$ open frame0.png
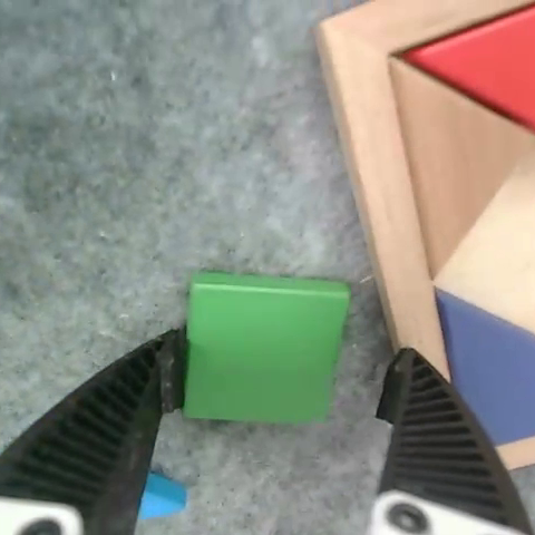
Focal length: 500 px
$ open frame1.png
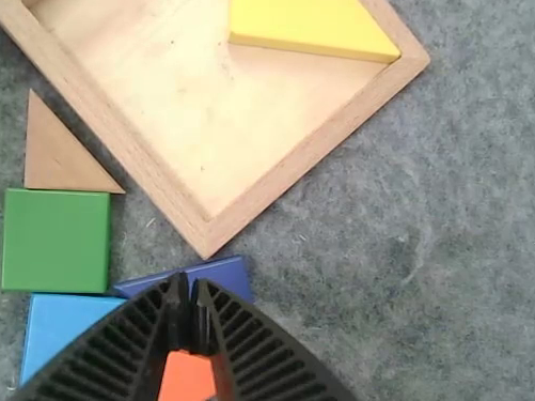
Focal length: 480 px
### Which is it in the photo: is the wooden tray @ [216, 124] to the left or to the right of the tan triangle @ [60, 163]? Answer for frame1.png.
right

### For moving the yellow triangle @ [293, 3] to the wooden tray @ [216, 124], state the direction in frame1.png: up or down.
down

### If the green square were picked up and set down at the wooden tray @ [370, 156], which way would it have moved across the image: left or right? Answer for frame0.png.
right

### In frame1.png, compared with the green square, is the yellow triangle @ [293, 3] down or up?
up

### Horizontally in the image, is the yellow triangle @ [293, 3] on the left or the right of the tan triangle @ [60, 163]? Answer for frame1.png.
right

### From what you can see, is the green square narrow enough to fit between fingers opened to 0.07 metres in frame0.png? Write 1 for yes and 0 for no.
1

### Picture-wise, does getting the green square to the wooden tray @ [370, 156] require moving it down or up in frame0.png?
up

